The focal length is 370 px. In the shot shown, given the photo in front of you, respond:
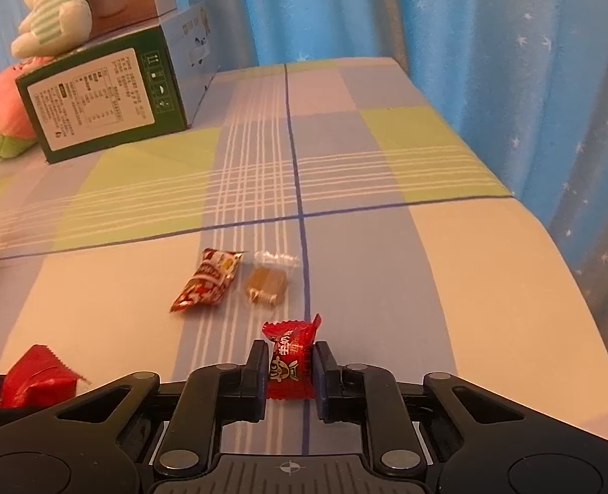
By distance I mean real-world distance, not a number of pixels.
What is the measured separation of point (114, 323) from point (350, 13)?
0.603 metres

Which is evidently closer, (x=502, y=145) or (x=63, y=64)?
(x=63, y=64)

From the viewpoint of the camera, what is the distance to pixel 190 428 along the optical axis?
0.212ft

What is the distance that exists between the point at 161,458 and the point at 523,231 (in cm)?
25.8

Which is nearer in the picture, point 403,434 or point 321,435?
point 403,434

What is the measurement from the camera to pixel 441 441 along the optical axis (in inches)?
2.77

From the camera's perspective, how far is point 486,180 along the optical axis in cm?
27.9

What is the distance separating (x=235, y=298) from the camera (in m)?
0.220

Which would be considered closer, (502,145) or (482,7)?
(482,7)

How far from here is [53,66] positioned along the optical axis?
322 mm

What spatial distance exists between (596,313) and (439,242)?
3.123 feet

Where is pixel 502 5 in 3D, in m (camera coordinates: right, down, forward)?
(0.327, -0.396, 0.464)

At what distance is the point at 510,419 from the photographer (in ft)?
0.221

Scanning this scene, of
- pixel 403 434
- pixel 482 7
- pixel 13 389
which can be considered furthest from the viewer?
pixel 482 7

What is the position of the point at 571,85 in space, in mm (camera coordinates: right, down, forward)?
(485, -295, 514)

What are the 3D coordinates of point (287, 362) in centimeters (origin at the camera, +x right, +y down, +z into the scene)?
(-0.6, 4.2, 13.4)

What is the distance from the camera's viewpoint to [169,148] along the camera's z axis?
36.7 centimetres

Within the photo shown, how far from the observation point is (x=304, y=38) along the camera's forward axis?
2.080ft

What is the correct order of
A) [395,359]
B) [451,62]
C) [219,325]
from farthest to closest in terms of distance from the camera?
[451,62] → [219,325] → [395,359]

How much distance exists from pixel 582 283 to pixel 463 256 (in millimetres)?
892

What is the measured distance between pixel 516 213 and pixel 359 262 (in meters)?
0.130

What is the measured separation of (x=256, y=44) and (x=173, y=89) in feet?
0.998

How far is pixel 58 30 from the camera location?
31.3cm
